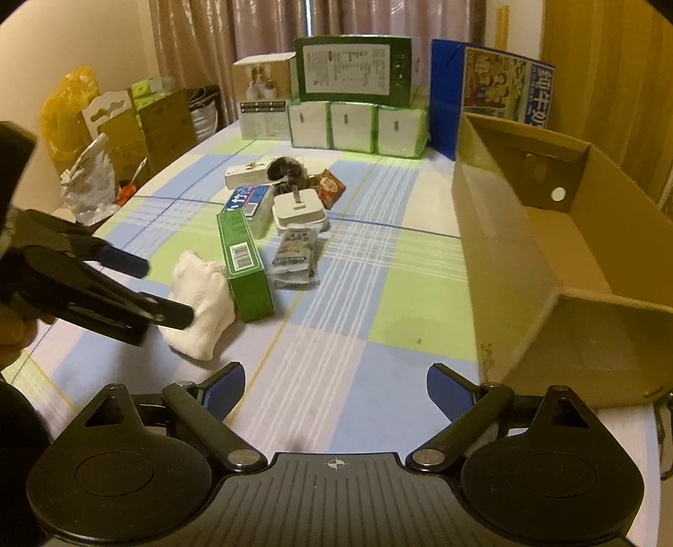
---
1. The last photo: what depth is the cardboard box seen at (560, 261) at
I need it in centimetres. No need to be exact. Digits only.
33
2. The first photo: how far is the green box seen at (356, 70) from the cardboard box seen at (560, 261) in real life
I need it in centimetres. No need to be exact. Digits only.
43
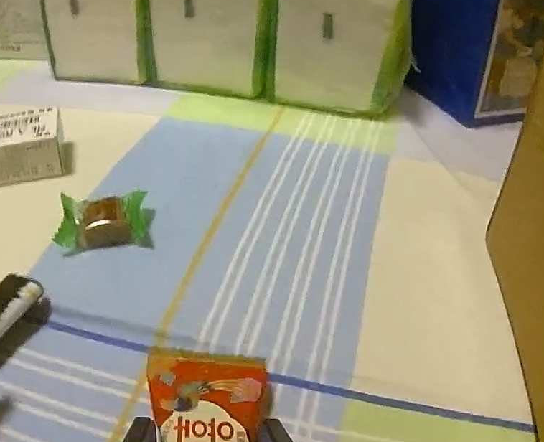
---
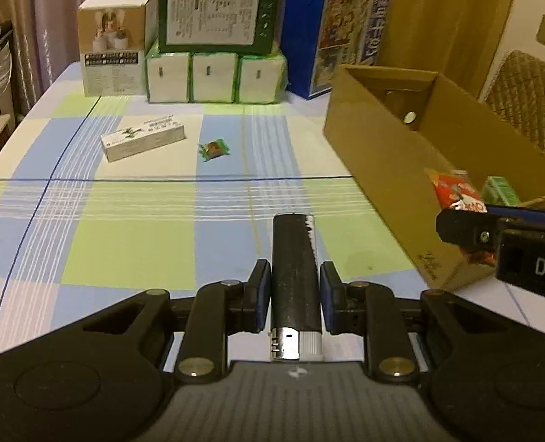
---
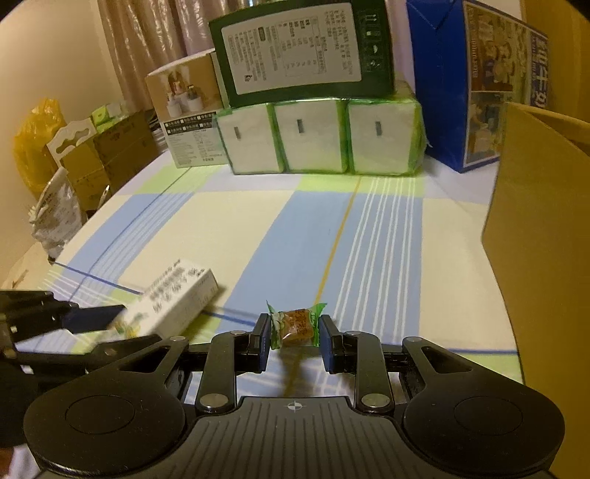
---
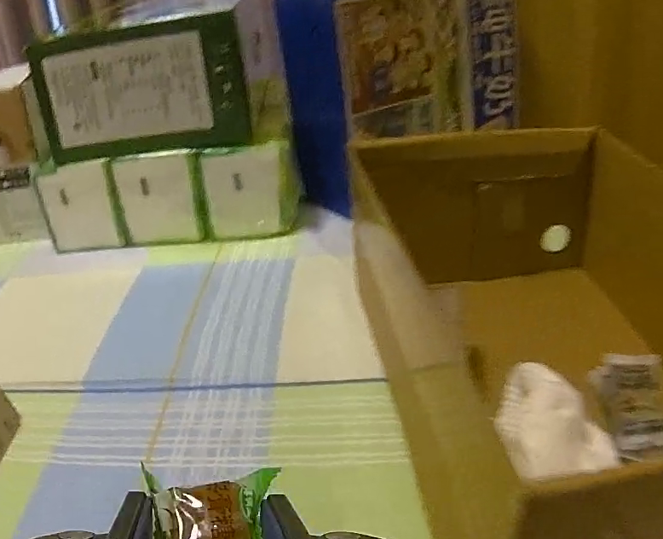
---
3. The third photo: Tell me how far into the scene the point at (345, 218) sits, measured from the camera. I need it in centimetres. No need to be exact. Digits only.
43
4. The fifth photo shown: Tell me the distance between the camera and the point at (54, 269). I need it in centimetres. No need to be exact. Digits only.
60
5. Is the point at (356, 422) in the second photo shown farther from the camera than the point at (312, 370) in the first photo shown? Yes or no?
No
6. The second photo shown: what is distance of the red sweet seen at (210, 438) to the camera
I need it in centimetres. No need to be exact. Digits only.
13
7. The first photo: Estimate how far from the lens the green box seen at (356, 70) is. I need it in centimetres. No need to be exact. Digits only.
43
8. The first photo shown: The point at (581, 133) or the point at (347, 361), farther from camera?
point at (581, 133)
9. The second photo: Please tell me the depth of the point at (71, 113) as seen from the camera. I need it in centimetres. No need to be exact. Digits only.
34
